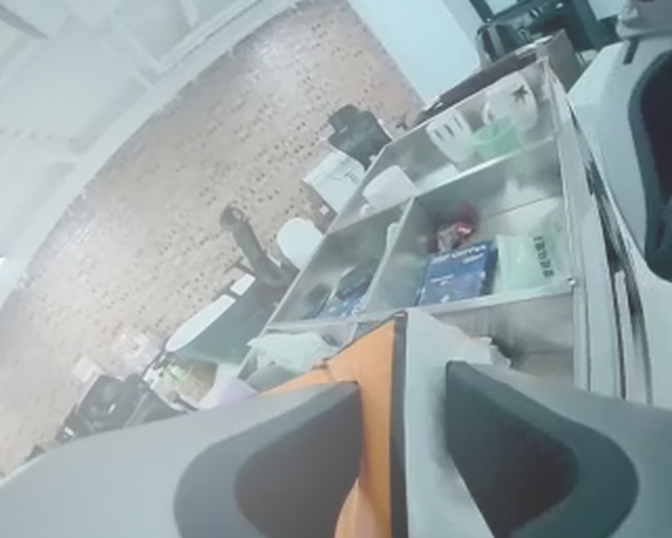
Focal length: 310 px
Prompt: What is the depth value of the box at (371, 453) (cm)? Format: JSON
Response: {"value_cm": 9.6}

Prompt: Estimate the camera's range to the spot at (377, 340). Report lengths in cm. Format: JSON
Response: {"value_cm": 10.5}

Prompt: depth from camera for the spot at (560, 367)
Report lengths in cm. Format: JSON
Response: {"value_cm": 21.0}

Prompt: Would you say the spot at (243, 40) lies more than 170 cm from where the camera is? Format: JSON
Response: {"value": true}

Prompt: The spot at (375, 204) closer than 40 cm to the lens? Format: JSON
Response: {"value": false}

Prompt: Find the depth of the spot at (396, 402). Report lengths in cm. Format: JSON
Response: {"value_cm": 9.5}

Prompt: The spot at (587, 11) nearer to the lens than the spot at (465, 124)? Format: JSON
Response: {"value": false}

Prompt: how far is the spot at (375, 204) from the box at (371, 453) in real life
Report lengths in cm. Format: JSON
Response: {"value_cm": 48.5}

